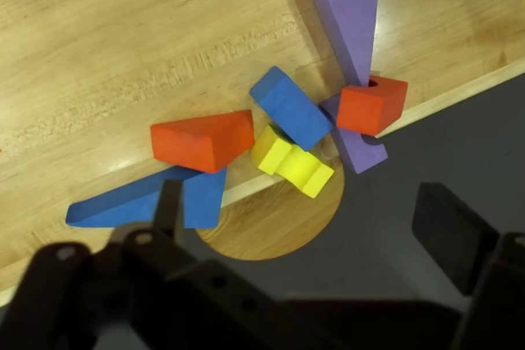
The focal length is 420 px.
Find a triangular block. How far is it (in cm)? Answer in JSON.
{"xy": [202, 141], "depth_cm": 38.4}
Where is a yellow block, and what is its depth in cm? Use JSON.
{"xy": [294, 162], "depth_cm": 42.3}
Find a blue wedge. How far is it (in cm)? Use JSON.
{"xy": [141, 203], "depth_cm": 40.8}
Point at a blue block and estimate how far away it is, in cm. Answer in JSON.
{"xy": [291, 107], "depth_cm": 38.9}
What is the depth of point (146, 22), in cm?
37.4
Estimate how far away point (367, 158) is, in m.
0.43
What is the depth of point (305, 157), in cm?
42.1
